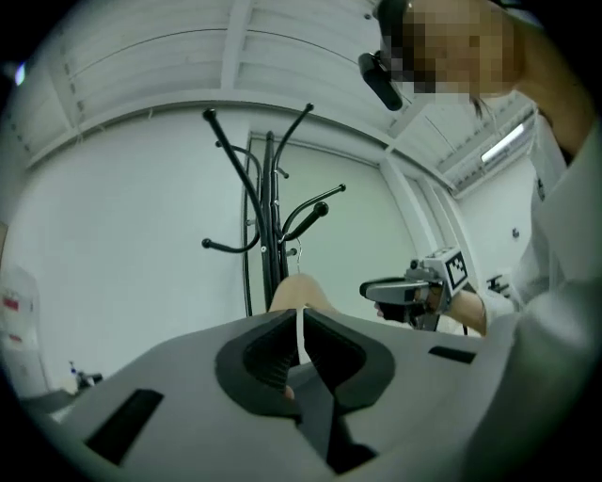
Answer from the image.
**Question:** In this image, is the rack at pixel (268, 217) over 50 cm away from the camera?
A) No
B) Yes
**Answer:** A)

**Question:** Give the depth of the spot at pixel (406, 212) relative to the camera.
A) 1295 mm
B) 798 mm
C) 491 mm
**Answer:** A)

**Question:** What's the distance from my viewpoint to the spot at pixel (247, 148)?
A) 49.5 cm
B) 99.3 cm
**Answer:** B)

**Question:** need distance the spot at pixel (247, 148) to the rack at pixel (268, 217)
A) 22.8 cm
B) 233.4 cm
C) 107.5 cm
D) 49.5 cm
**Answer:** C)

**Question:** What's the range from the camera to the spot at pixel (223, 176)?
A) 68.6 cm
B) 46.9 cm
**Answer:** A)

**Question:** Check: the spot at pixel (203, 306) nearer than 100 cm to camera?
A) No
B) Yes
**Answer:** B)

